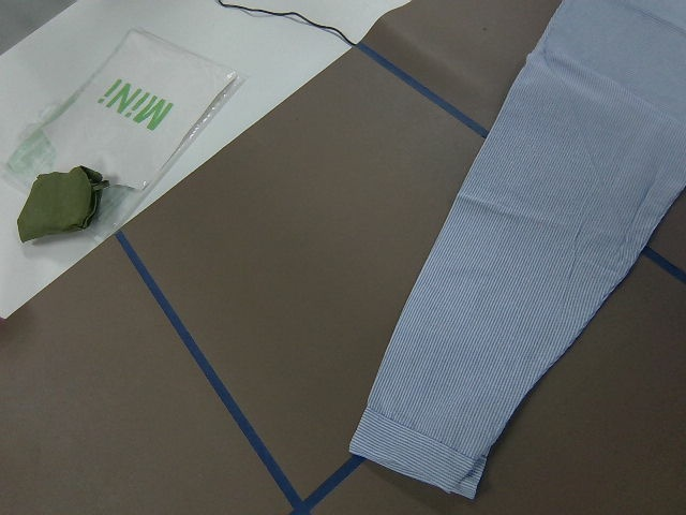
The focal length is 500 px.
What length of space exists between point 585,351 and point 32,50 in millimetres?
1128

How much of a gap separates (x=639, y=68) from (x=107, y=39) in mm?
913

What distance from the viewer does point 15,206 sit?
2.680 feet

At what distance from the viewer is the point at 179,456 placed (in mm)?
490

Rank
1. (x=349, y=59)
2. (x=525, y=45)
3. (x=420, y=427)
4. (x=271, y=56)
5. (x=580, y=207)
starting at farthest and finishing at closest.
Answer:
(x=271, y=56), (x=349, y=59), (x=525, y=45), (x=580, y=207), (x=420, y=427)

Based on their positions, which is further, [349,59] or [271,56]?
[271,56]

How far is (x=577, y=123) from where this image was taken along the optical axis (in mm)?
550

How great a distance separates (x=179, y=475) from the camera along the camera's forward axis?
482 millimetres

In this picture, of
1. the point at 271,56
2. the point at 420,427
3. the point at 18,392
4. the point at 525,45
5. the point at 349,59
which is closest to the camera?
the point at 420,427

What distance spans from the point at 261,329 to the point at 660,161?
45.0cm

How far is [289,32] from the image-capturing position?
2.844 feet

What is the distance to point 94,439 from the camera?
516 mm

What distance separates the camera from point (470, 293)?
1.630 ft

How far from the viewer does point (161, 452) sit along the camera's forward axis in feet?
1.63

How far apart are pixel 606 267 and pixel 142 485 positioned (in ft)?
1.63

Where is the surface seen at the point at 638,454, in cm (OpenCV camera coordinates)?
(24.4, 16.1, 41.1)

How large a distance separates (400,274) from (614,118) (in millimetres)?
292

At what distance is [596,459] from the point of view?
41.6 cm

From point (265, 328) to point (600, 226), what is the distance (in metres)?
0.36

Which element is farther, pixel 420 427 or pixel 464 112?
pixel 464 112

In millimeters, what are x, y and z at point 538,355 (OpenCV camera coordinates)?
(179, 88, 459)

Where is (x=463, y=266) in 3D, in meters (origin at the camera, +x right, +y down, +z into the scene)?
(0.122, 0.006, 0.509)

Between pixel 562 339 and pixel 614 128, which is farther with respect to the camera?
pixel 614 128
